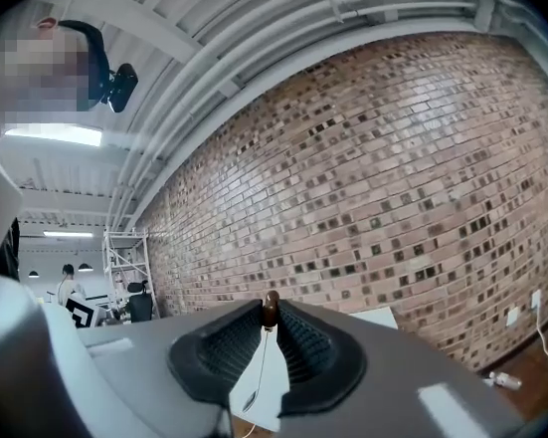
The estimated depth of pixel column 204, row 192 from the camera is 124 centimetres.
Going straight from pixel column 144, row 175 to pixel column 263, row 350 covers 231 centimetres.
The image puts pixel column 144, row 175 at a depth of 160 centimetres.
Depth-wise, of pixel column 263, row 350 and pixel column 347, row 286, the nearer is pixel column 263, row 350.
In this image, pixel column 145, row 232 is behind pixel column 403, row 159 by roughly 135 centimetres.
